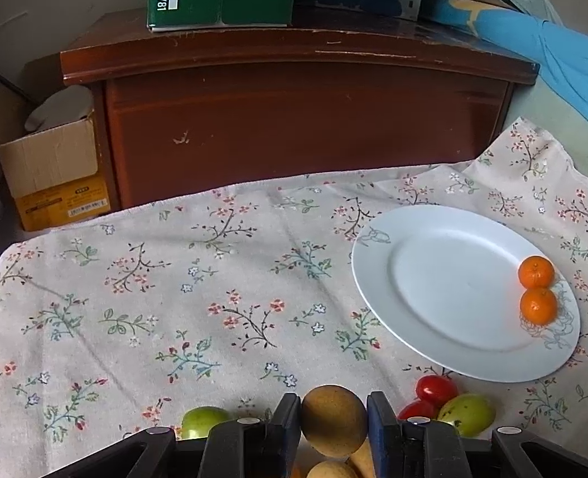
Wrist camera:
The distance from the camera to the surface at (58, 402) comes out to 0.220 m.
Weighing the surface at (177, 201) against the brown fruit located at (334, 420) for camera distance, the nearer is the brown fruit located at (334, 420).
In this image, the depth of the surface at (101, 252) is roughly 0.335 m.
